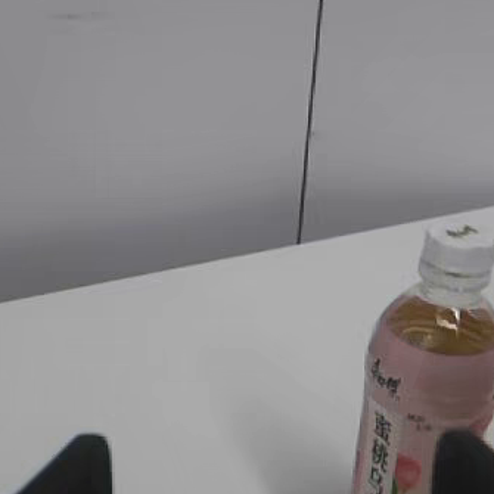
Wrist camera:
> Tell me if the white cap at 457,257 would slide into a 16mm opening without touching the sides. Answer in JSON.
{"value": false}
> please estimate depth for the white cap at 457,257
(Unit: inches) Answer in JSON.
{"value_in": 12.1}
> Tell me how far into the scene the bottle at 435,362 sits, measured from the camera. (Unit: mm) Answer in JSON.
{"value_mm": 310}
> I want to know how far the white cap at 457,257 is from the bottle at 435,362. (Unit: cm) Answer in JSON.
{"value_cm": 4.6}
